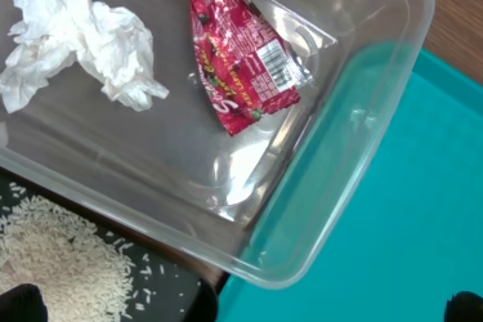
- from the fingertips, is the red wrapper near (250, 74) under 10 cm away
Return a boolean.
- False
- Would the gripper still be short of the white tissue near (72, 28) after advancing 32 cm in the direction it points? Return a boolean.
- False
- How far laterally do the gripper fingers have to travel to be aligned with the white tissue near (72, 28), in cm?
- Left by 10.1 cm.
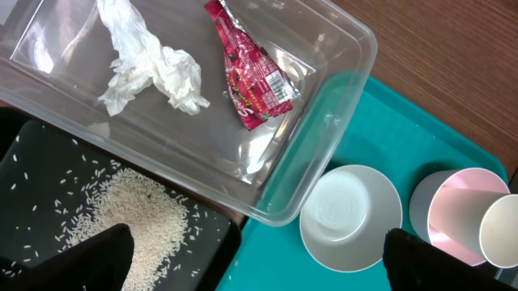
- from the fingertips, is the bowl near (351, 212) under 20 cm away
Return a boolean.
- False
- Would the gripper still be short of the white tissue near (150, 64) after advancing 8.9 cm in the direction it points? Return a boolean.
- True
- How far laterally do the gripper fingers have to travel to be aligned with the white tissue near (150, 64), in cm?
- Left by 9.9 cm.
